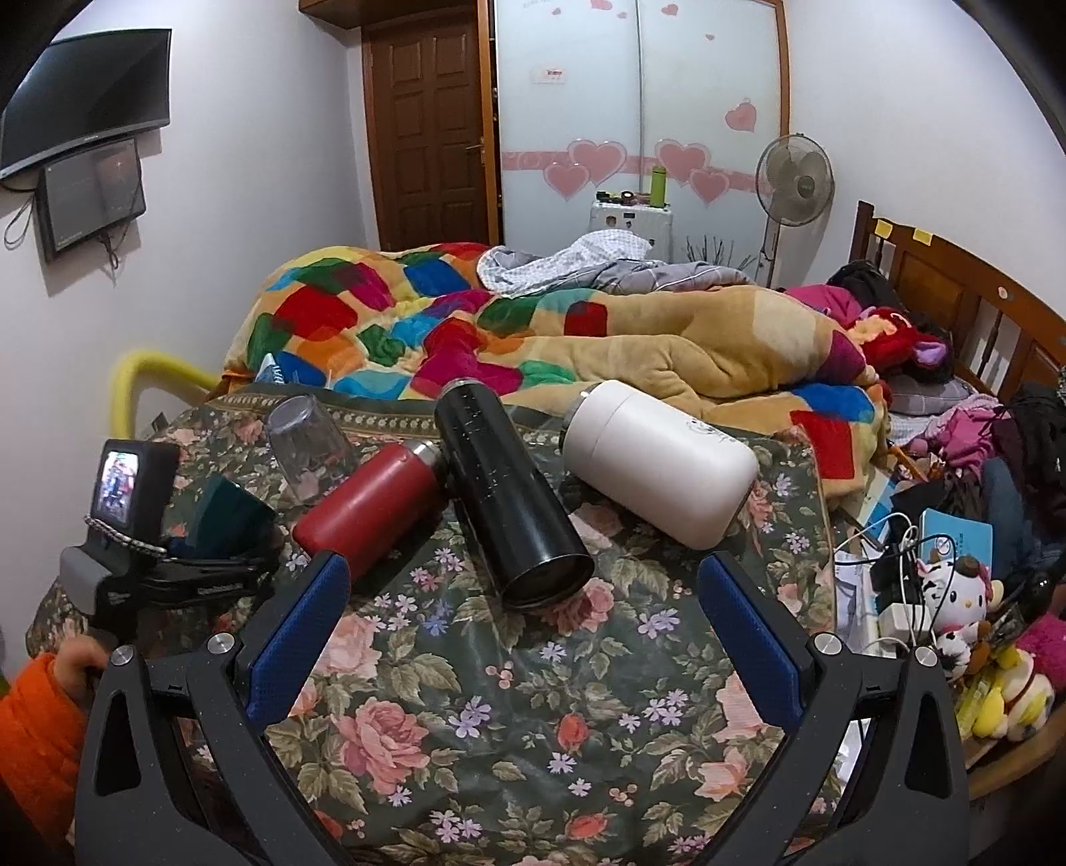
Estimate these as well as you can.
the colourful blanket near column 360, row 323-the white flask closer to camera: the white flask
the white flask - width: 3.1 inches
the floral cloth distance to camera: 7.6 inches
